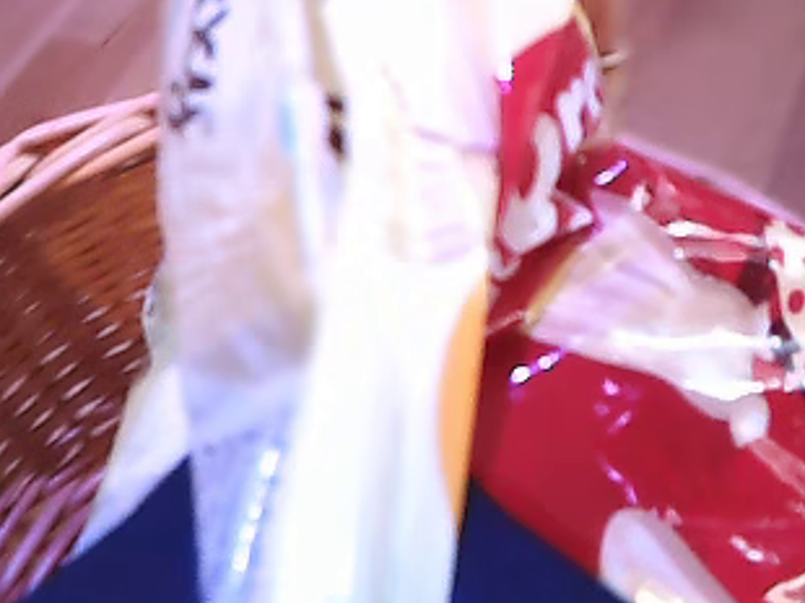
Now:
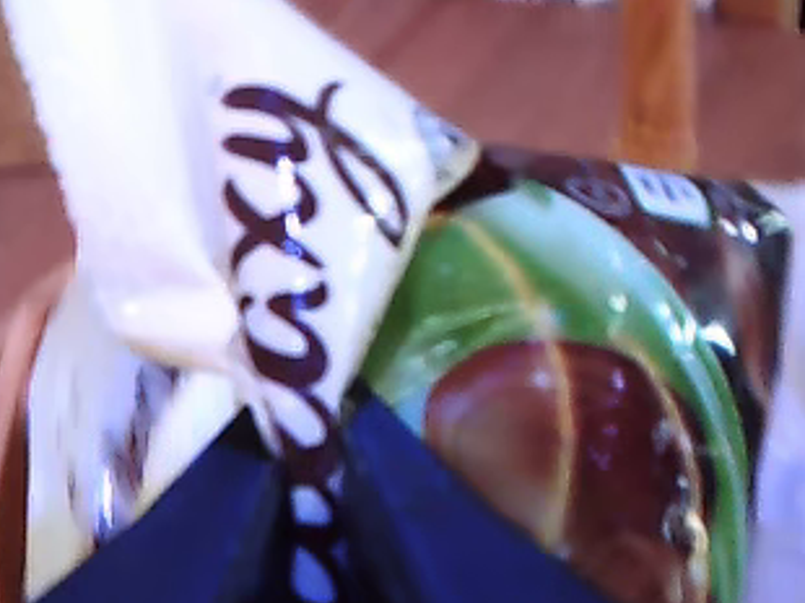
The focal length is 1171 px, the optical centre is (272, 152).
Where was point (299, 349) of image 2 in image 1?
moved
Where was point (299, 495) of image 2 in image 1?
moved
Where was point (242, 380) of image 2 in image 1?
moved
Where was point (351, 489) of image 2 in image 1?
on the gripper
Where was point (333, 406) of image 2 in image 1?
moved
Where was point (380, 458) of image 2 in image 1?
on the gripper
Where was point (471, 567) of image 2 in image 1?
on the gripper
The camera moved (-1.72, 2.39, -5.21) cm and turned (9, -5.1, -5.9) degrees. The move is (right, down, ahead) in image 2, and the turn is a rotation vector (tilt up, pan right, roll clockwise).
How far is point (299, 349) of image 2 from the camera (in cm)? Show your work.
Match in image 1: it moved, so can't triangulate
Estimated depth ~ 11.6 cm
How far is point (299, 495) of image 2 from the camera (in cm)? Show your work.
Match in image 1: it moved, so can't triangulate
Estimated depth ~ 11.0 cm
